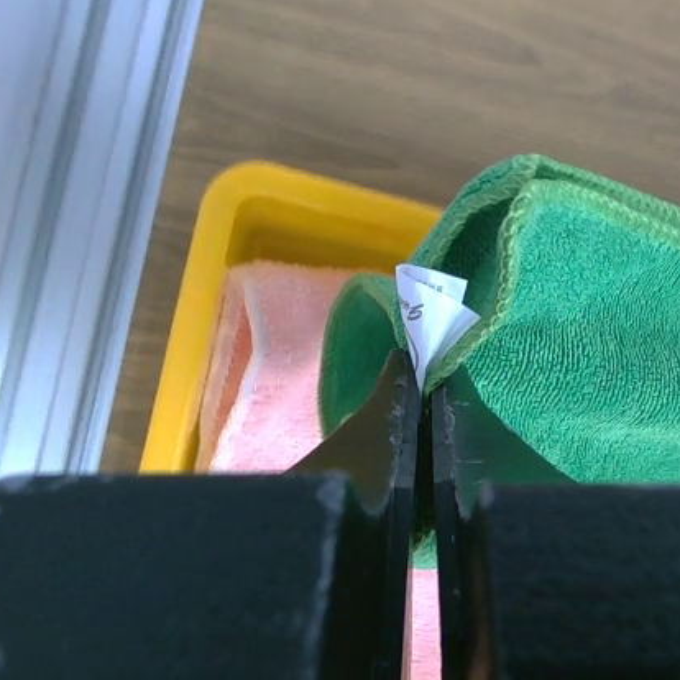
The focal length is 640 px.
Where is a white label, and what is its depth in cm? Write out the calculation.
Position in the image: (429, 307)
Edges: (404, 330), (476, 316)
Apparent size = sqrt((476 - 404)**2 + (330 - 316)**2) = 73 px
Real size ~ 1.4 cm
Depth = focal length * real size / apparent size = 640 * 1.4 / 73 = 12.3 cm
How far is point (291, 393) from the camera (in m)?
0.243
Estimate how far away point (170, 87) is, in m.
0.271
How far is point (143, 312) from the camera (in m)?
0.267
